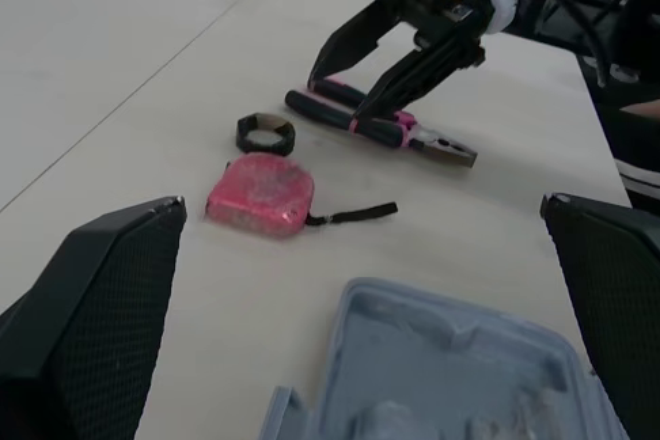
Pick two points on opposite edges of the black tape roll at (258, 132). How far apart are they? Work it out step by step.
True size: about 4.1 cm
Endpoints: (236, 131), (293, 136)
Size in pixels = sqrt((293 - 236)^2 + (136 - 131)^2) = 57 px
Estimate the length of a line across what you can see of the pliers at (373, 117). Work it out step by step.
True size: about 15.7 cm
Endpoints: (292, 89), (475, 153)
Size in pixels = sqrt((475 - 292)^2 + (153 - 89)^2) = 194 px
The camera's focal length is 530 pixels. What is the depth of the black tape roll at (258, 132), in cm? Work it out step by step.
Distance = focal length * true size / size in pixels = 530 * 4.1 / 57 = 38.1 cm
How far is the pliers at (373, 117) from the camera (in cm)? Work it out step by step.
Distance = focal length * true size / size in pixels = 530 * 15.7 / 194 = 42.9 cm
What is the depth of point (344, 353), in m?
0.252
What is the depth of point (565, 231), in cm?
9.4
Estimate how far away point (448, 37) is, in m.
0.318
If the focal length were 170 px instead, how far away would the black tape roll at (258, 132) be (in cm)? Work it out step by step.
Distance = focal length * true size / size in pixels = 170 * 4.1 / 57 = 12.2 cm
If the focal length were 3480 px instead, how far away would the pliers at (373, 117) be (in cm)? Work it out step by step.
Distance = focal length * true size / size in pixels = 3480 * 15.7 / 194 = 281.6 cm
